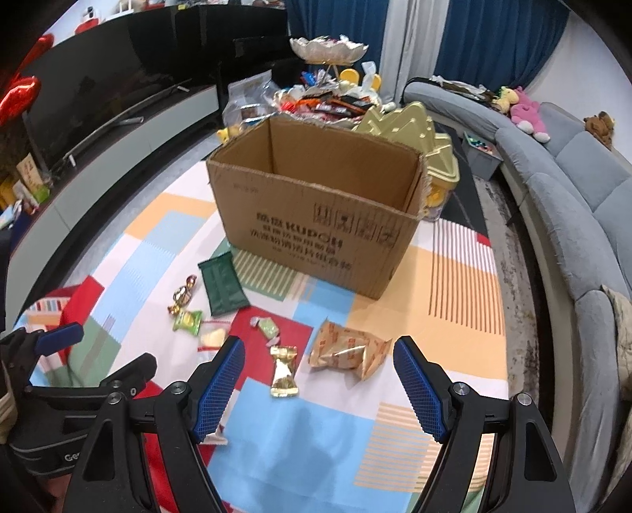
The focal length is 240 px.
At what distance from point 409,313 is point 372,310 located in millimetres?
51

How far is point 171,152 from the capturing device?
129.2cm

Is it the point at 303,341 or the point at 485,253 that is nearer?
the point at 303,341

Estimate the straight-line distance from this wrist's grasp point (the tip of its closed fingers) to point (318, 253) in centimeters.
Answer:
16.1

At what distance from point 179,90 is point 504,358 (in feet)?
7.045

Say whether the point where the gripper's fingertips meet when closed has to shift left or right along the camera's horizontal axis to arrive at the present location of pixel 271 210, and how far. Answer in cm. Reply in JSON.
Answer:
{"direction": "left", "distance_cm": 5.2}

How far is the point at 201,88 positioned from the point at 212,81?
149mm

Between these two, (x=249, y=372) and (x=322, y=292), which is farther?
(x=322, y=292)

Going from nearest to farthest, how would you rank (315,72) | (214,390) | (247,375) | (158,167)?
(214,390) < (247,375) < (315,72) < (158,167)

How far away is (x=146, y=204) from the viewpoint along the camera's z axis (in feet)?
3.395

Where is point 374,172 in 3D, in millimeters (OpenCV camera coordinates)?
(78, -143, 322)

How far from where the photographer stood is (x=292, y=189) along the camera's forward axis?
0.216m

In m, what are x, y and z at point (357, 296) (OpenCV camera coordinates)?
(0.050, 0.033, 0.319)

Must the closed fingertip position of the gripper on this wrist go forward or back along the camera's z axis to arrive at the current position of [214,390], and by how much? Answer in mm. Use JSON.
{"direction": "back", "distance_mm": 47}

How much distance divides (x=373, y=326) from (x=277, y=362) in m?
0.126

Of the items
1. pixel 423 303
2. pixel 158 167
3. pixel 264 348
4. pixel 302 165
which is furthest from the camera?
pixel 158 167

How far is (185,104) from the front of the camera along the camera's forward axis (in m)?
1.077

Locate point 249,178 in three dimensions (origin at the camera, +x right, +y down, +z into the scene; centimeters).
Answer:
(-7.0, -9.3, 22.3)

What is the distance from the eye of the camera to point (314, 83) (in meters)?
0.735

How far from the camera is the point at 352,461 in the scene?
0.655 ft

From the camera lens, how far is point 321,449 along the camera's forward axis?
8.18 inches

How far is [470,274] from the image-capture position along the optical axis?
1.160ft

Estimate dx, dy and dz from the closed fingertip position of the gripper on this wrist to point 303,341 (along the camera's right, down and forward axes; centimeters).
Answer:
(-2.0, 4.7, 15.1)

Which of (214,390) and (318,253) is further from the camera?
(318,253)

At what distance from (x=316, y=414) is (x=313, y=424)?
0.012 meters

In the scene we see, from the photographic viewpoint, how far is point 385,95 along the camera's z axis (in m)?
1.943

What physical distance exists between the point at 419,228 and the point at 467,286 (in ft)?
0.435
